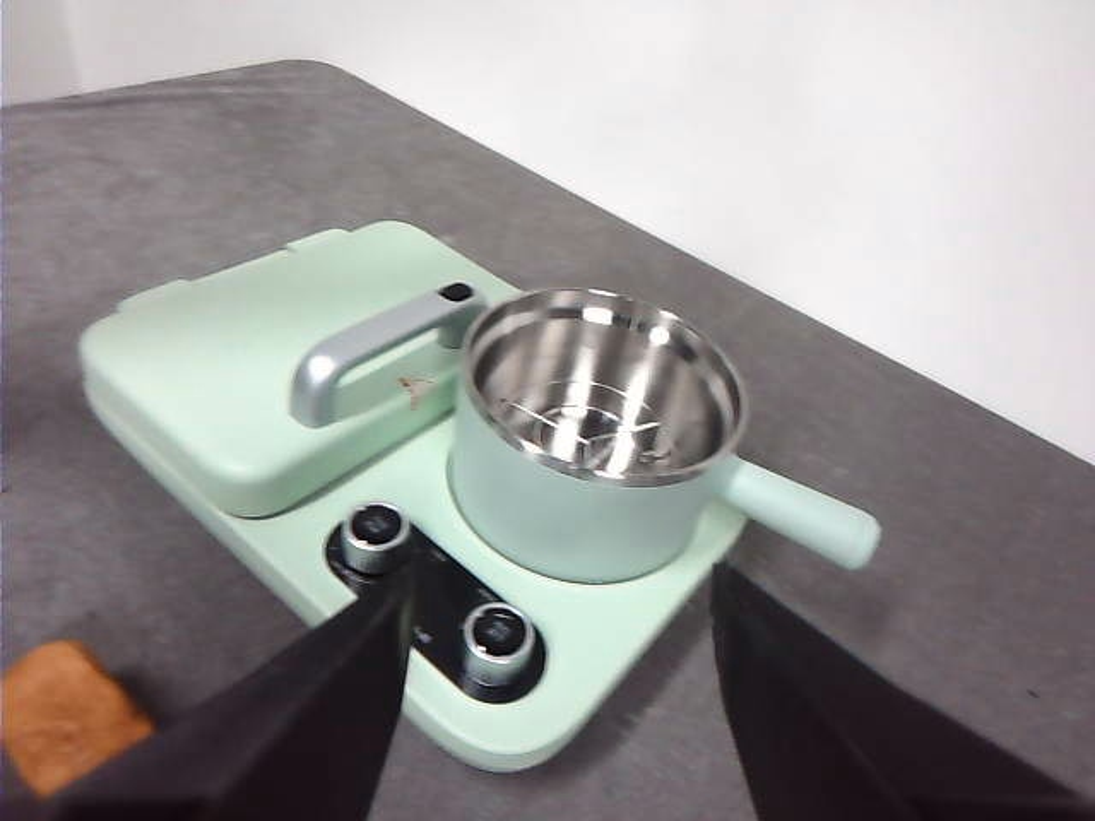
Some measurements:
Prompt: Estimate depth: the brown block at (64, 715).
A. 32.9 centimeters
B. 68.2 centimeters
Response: A.

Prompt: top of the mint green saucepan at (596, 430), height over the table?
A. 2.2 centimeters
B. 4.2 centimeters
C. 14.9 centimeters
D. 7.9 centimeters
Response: C.

